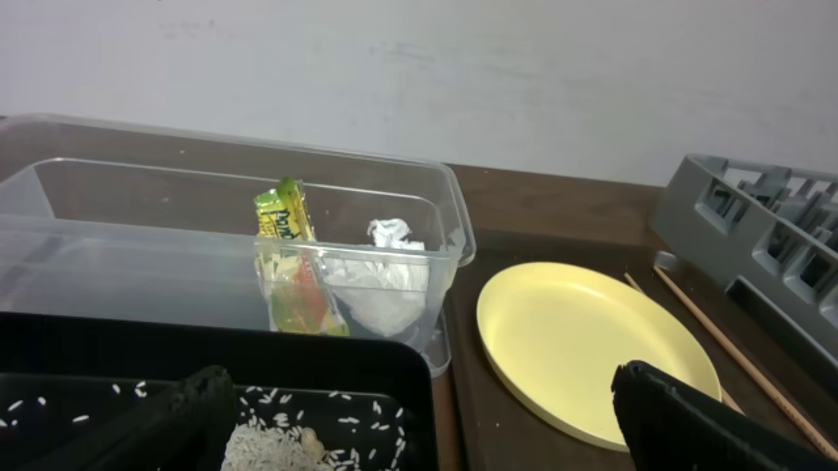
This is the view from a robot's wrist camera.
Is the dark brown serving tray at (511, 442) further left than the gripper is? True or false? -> false
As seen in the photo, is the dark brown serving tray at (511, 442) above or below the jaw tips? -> below
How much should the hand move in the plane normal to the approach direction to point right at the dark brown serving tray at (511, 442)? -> 2.2 in to the right, then 6.3 in down
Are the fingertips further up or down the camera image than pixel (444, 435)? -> up
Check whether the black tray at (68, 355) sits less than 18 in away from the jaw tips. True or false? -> true
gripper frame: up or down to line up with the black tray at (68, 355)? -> down
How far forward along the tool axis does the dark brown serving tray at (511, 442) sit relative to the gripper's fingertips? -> 4.3 in
